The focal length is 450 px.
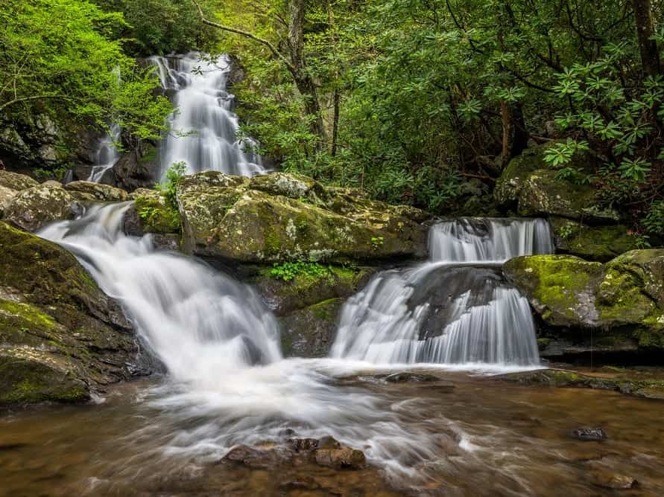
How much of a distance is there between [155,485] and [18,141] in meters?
14.1

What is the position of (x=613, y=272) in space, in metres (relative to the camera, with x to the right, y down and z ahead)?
(3.44, 0.30, 5.66)

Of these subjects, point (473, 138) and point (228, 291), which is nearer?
point (228, 291)

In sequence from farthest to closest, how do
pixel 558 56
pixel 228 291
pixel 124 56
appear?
pixel 124 56 → pixel 558 56 → pixel 228 291

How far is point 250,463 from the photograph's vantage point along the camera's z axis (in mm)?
2922

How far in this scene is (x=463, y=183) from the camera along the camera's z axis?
10.3 m

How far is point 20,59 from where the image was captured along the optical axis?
11.2 metres

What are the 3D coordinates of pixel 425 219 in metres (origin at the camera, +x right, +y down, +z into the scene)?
(1.79, -0.55, 8.73)

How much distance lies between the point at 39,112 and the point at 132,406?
1336 cm

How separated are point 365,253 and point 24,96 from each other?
11.1 metres

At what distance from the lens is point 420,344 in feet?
20.2

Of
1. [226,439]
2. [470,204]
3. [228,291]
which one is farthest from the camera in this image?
[470,204]

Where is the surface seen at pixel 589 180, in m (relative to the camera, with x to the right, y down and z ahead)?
(4.23, -1.12, 7.59)

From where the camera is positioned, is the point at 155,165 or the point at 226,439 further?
the point at 155,165

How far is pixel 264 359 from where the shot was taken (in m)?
6.15

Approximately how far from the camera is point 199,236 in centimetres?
665

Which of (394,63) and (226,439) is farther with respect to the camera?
(394,63)

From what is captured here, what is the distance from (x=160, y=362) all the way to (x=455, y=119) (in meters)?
7.66

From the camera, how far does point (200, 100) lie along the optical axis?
17.7m

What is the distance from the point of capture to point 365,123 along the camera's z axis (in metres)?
11.2

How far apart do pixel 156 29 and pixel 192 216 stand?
1678 centimetres

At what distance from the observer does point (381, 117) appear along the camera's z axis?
31.7ft

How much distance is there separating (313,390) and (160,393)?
158 cm
